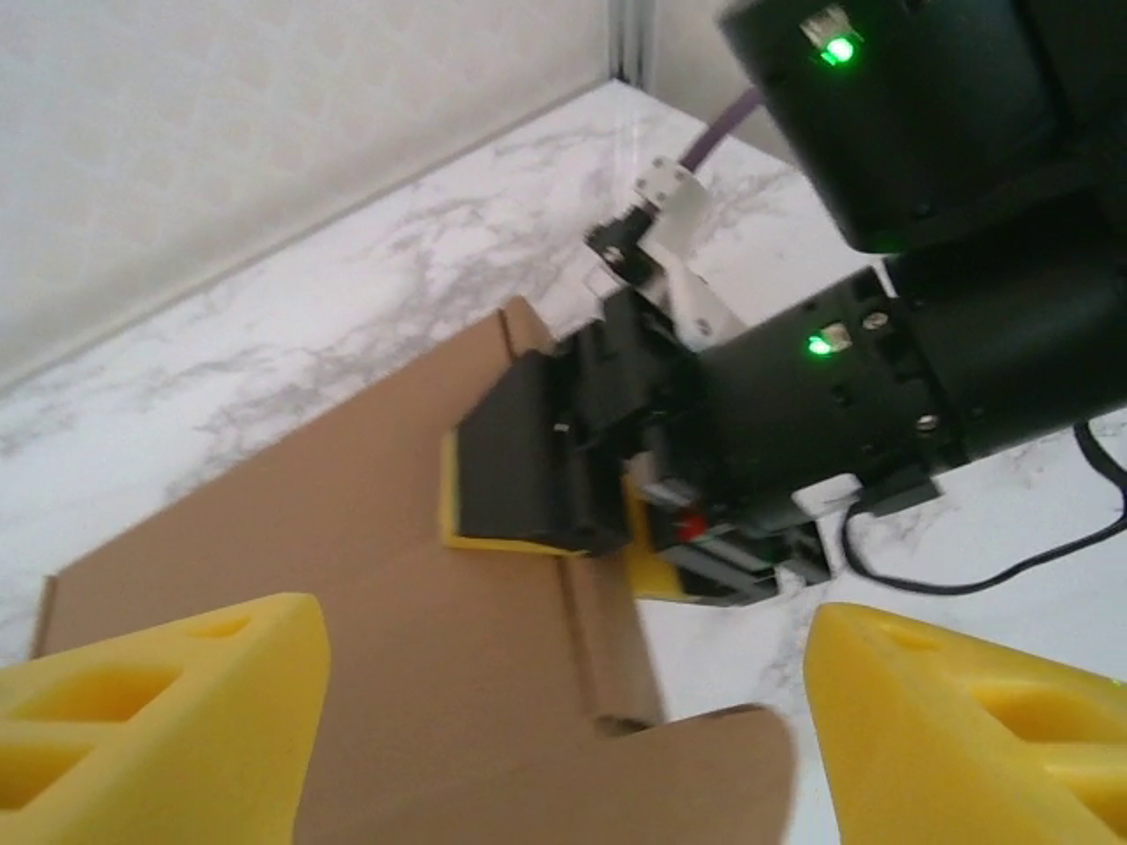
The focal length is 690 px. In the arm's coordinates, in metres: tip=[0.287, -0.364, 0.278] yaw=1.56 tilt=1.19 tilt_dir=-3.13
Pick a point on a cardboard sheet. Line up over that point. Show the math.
Cardboard sheet: pixel (335, 562)
Going straight down, the gripper lands at: (586, 786)
Offset right in the picture ≈ -0.092 m
Offset up in the picture ≈ 0.078 m
Picture right, in the arm's axes = (cos(yaw), sin(yaw)) = (cos(1.56), sin(1.56)) = (0.011, 1.000)
Picture up, in the arm's axes = (-sin(yaw), cos(yaw)) = (-1.000, 0.011)
Move = offset right × picture right + offset up × picture up = -0.092 × (0.011, 1.000) + 0.078 × (-1.000, 0.011) = (-0.079, -0.091) m
Target = tip + move = (0.287, -0.364) + (-0.079, -0.091) = (0.208, -0.455) m
Length of the move = √((-0.079)² + (-0.091)²) = 0.121 m
Already lined up (within 0.02 m)? 0.121 ≥ 0.02, so no
